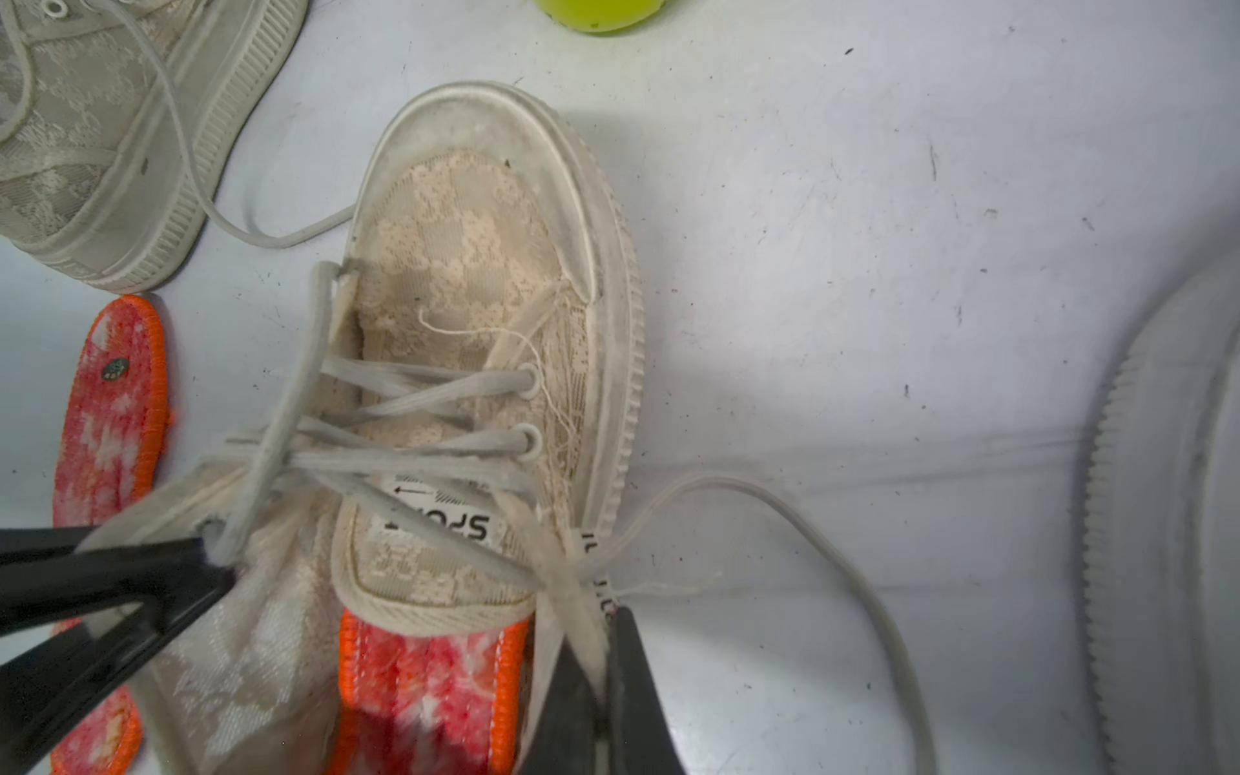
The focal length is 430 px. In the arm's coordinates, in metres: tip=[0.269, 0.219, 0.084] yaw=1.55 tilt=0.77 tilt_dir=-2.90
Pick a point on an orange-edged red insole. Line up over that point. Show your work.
Orange-edged red insole: at (428, 692)
Spot straight below the gripper: (650, 587)
Offset right in the image: about -0.058 m
Offset up in the image: about -0.022 m
Image right, in the arm's axes = (cos(yaw), sin(yaw)) = (cos(1.55), sin(1.55)) = (0.021, 1.000)
Image up, in the arm's axes = (-sin(yaw), cos(yaw)) = (-1.000, 0.021)
Move = offset right * image right + offset up * image up = -0.058 * (0.021, 1.000) + (-0.022) * (-1.000, 0.021) = (0.021, -0.058) m
Target = tip + move = (0.269, 0.219) + (0.021, -0.058) = (0.290, 0.161) m
Distance to move = sqrt(0.021^2 + (-0.058)^2) = 0.062 m
Lined up before the move (within 0.02 m)? 0.062 >= 0.02, so no
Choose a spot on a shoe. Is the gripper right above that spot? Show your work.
Shoe: at (101, 203)
Spot straight below the gripper: (650, 587)
Offset right in the image: about -0.277 m
Offset up in the image: about 0.167 m
Image right, in the arm's axes = (cos(yaw), sin(yaw)) = (cos(1.55), sin(1.55)) = (0.021, 1.000)
Image up, in the arm's axes = (-sin(yaw), cos(yaw)) = (-1.000, 0.021)
Move = offset right * image right + offset up * image up = -0.277 * (0.021, 1.000) + 0.167 * (-1.000, 0.021) = (-0.173, -0.273) m
Target = tip + move = (0.269, 0.219) + (-0.173, -0.273) = (0.096, -0.054) m
Distance to move = sqrt((-0.173)^2 + (-0.273)^2) = 0.323 m
Lined up (within 0.02 m)? 0.323 >= 0.02, so no
